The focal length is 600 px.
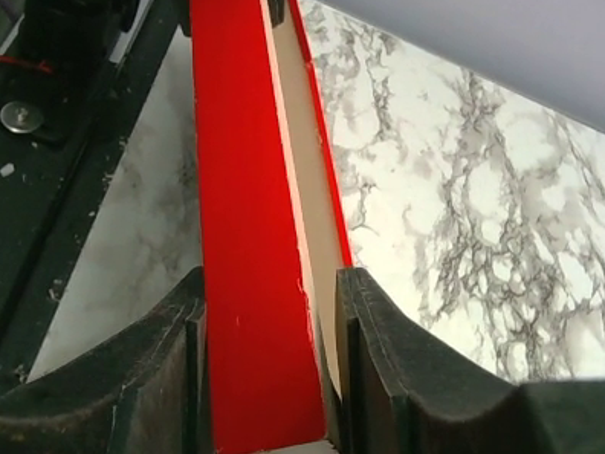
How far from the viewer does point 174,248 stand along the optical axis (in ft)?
1.457

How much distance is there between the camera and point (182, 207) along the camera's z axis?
0.466 m

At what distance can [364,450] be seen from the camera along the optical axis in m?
0.101

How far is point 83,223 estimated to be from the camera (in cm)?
42.9

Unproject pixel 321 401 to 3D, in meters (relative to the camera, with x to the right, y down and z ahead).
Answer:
(0.003, 0.030, 0.105)

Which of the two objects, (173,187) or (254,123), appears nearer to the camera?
(254,123)

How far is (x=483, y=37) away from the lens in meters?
0.765

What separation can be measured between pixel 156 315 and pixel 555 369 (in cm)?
50.1

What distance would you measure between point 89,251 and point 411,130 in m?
0.359

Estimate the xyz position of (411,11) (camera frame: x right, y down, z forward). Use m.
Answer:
(0.138, -0.273, 0.746)

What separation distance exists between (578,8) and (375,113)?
321mm

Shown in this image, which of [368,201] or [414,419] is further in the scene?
[368,201]

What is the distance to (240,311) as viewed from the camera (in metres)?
0.114

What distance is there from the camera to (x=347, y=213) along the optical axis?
0.530 metres

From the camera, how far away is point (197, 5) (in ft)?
0.524

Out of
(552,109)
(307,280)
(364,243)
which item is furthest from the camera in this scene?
(552,109)

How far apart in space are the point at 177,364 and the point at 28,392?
2.4 centimetres

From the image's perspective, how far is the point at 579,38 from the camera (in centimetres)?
75.6

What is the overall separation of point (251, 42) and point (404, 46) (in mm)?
604

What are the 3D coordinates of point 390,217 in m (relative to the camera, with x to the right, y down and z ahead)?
(0.080, -0.009, 0.548)

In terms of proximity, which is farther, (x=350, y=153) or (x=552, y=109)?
(x=552, y=109)

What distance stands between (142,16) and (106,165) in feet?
0.608

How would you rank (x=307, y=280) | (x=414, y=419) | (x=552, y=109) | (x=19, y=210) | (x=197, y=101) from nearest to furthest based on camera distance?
(x=414, y=419)
(x=307, y=280)
(x=197, y=101)
(x=19, y=210)
(x=552, y=109)
